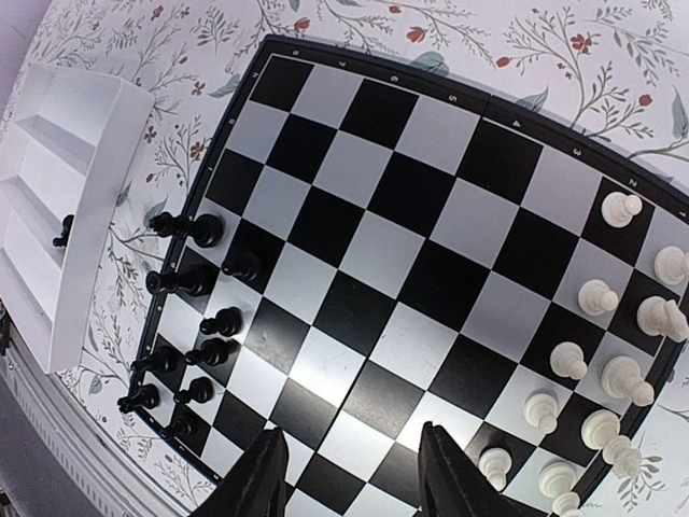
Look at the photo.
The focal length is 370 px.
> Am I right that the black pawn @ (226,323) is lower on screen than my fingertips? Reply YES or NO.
NO.
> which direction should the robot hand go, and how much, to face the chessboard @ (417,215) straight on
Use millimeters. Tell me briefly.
Jog 31 millimeters to the right and 34 millimeters up.
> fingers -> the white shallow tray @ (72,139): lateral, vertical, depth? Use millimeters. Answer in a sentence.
That's 277 millimeters to the left, 72 millimeters up and 250 millimeters forward.
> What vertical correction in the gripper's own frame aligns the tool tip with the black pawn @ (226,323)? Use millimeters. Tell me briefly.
Move the gripper 26 millimeters down.
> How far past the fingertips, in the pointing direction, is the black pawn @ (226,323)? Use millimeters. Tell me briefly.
Roughly 94 millimeters ahead of the tips.
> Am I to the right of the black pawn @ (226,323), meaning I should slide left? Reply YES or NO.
YES
